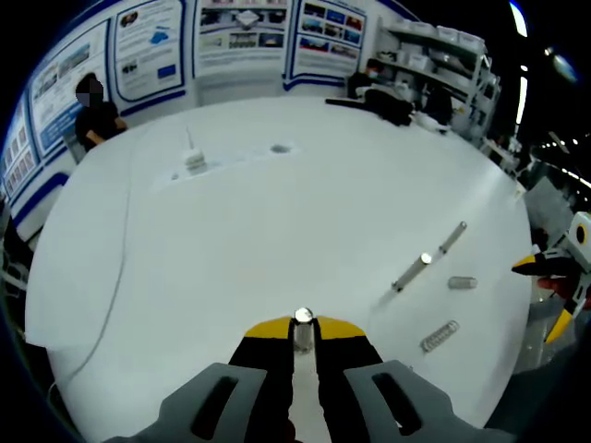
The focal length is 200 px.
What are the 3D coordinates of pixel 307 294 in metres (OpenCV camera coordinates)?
(0.009, 0.067, 0.183)

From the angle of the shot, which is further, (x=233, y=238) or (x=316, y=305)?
(x=233, y=238)

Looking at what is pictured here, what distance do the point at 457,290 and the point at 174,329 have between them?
1.103 ft

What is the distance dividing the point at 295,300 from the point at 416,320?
133mm

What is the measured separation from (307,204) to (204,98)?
0.79 meters

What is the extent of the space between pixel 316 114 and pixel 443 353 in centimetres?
70.8

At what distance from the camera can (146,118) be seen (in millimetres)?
1222

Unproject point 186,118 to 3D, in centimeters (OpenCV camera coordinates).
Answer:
(-40.2, -38.6, 54.2)

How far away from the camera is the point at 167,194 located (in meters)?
0.26

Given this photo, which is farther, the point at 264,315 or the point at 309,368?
the point at 264,315

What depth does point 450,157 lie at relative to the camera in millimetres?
556

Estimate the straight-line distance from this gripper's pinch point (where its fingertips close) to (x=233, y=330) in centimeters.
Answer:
8.0

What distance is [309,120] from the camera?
1.792 feet

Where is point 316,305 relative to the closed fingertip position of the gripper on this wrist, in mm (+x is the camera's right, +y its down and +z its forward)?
(13, 17, 61)

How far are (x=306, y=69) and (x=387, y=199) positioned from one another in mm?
2171

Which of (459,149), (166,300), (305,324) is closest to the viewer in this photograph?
(305,324)

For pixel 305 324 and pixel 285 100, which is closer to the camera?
pixel 305 324

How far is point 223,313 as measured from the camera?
0.16 metres

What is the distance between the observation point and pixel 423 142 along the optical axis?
1.945ft

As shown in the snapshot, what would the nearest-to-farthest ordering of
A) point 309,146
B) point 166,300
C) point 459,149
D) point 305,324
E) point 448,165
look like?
point 305,324 < point 166,300 < point 309,146 < point 448,165 < point 459,149

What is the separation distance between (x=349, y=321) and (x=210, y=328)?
0.13m

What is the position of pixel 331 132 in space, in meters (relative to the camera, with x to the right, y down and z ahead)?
(0.090, -0.255, 0.487)

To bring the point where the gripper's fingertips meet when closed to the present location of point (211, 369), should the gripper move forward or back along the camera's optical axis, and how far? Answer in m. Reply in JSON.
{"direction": "back", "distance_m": 0.066}

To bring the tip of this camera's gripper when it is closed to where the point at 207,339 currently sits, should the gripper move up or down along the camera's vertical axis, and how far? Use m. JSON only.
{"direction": "down", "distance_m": 0.043}

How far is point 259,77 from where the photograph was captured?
27.71 inches

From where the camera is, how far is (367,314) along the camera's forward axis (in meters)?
0.17

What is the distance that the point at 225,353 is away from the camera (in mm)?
135
